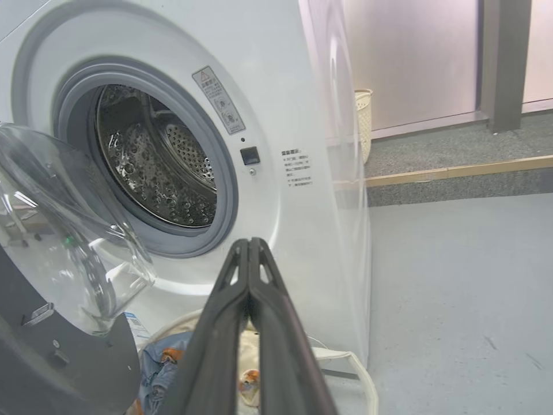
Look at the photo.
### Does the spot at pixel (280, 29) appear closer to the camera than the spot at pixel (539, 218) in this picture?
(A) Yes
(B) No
A

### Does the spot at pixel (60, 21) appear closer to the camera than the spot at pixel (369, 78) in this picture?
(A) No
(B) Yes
B

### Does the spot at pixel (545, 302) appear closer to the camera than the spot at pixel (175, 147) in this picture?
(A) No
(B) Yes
B

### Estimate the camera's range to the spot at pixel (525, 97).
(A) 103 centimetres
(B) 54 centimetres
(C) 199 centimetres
A

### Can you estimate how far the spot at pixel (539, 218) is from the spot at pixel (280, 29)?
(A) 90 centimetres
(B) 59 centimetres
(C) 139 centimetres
A

